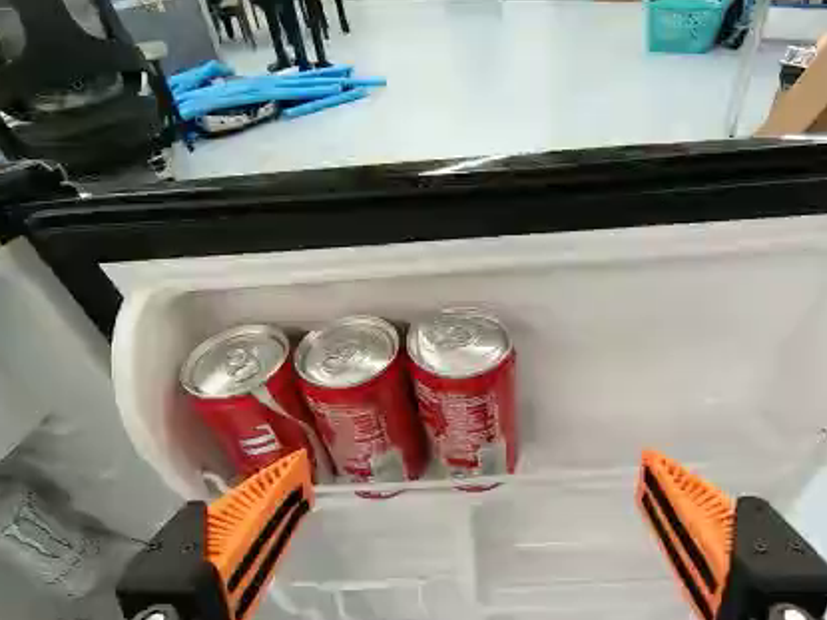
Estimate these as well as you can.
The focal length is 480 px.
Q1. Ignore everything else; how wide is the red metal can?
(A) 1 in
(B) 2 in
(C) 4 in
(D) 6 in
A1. B

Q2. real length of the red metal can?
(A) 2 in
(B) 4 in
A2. B

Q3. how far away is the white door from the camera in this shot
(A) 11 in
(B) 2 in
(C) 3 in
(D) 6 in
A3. A

